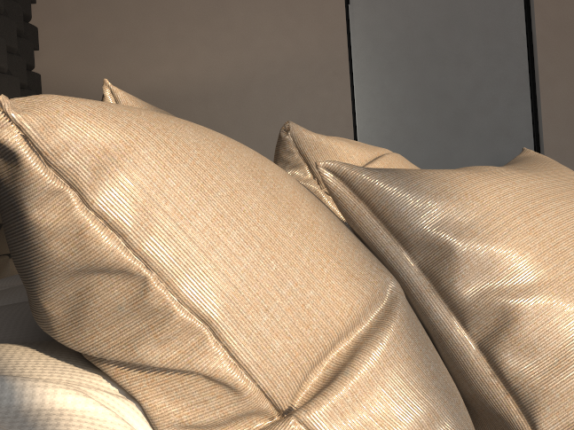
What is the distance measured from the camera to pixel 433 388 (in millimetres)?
731

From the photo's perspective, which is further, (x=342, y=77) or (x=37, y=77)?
(x=342, y=77)

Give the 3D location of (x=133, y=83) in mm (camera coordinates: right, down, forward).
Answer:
(-696, -600, 3606)

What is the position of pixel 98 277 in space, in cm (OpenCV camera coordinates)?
(-15, 5, 66)

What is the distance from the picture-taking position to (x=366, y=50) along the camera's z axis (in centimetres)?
381

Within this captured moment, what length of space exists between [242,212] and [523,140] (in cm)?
351

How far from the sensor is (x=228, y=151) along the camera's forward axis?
0.73 metres

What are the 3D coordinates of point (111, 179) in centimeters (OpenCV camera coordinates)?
(-14, -3, 63)

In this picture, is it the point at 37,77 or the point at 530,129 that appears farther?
the point at 530,129

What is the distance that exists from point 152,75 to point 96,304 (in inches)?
121

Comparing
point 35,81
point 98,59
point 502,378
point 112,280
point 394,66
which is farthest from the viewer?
point 394,66

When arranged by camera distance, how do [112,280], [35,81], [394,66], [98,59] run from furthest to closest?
[394,66] → [98,59] → [35,81] → [112,280]

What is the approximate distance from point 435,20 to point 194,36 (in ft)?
3.95

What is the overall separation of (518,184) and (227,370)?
0.38 meters

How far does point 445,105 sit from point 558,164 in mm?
2917

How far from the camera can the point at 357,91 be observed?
12.5 ft

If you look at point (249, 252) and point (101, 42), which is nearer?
point (249, 252)

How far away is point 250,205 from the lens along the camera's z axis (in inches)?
27.6

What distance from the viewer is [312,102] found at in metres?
3.72

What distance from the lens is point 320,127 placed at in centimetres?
373

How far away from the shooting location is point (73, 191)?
24.6 inches

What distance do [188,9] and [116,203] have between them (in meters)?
3.16

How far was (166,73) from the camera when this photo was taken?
3625 millimetres
